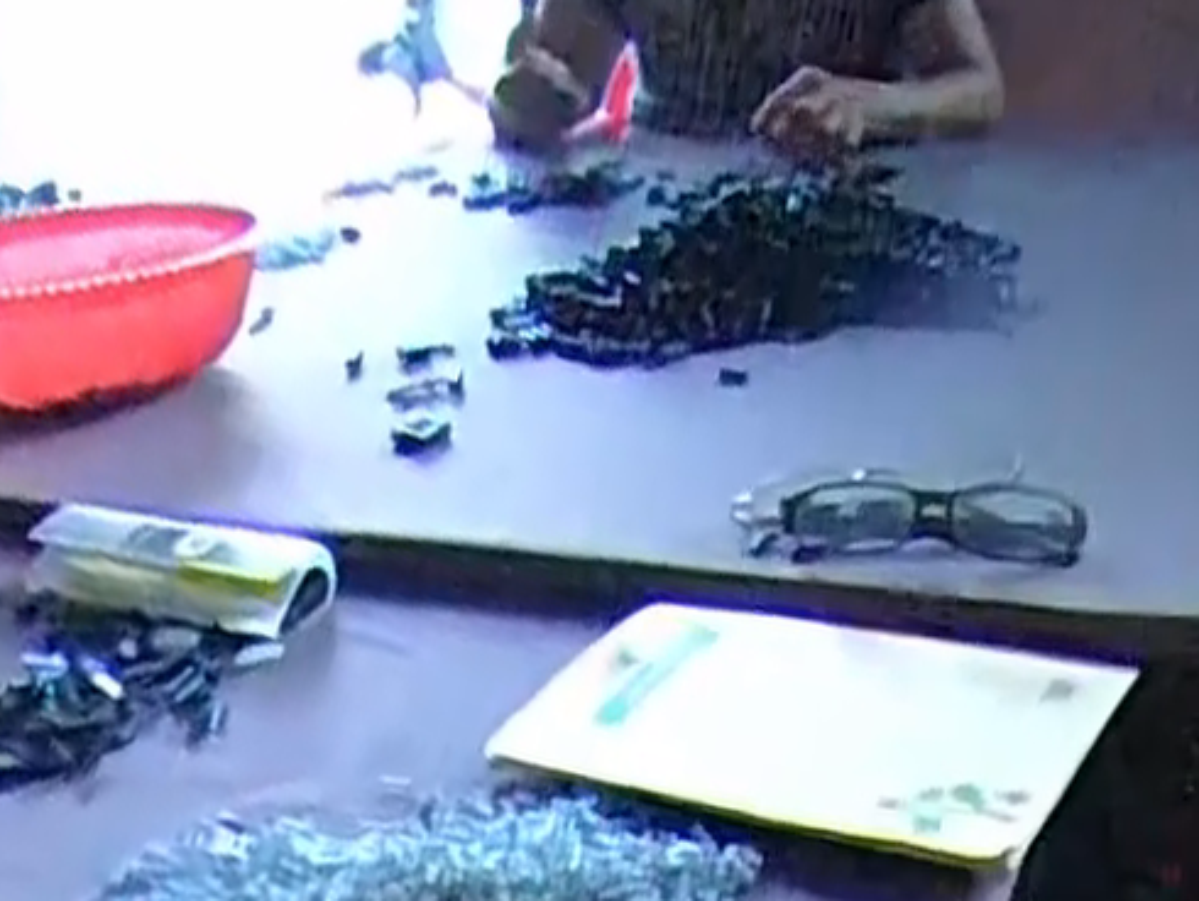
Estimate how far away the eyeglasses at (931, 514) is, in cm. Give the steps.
Opposite edges: (731, 514), (1088, 521)
Physical size ≈ 15.4 cm
Apparent size = √((1088 − 731)² + (521 − 514)²) = 357 px
Focal length ≈ 1700 px
Depth = focal length × physical size / apparent size = 1700 × 15.4 / 357 = 73.3 cm
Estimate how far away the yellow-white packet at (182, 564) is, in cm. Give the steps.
Opposite edges: (28, 538), (338, 584)
Physical size ≈ 14.7 cm
Apparent size = √((338 − 28)² + (584 − 538)²) = 313 px
Depth = focal length × physical size / apparent size = 1700 × 14.7 / 313 = 79.8 cm
